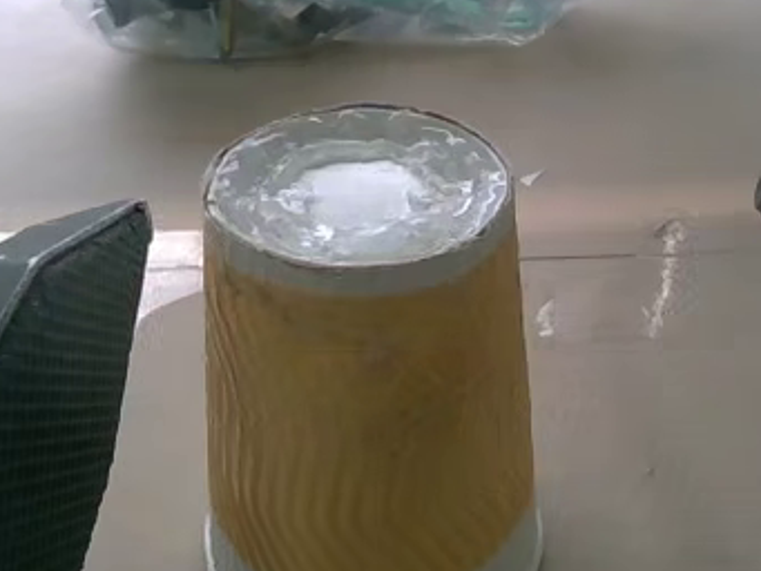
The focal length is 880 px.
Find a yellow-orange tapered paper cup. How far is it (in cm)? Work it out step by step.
Position in the image: (373, 523)
Edges: (208, 407), (528, 381)
Size in pixels = sqrt((528 - 208)**2 + (407 - 381)**2) = 321 px
Actual size ~ 5.8 cm
Depth = focal length * actual size / size in pixels = 880 * 5.8 / 321 = 15.9 cm
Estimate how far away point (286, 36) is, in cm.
39.3
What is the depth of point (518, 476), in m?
0.16
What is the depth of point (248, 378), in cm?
14.8
